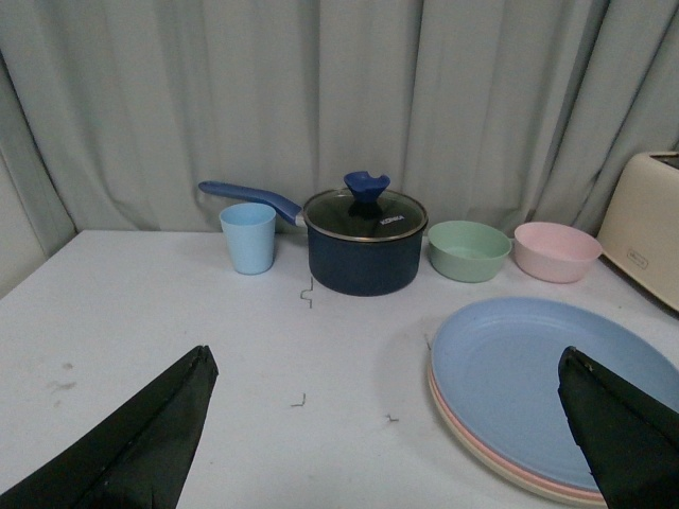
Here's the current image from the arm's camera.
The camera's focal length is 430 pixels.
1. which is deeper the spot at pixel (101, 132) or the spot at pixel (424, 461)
the spot at pixel (101, 132)
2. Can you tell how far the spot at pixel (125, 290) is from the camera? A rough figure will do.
56 cm
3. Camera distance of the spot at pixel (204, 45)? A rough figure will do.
53 cm
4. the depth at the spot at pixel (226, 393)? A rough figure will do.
42 cm
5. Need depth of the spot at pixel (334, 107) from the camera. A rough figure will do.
56 cm
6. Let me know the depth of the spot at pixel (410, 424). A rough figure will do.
39 cm
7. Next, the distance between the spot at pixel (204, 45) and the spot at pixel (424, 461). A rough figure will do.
53 cm
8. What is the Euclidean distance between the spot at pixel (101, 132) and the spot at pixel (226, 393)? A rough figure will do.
43 cm
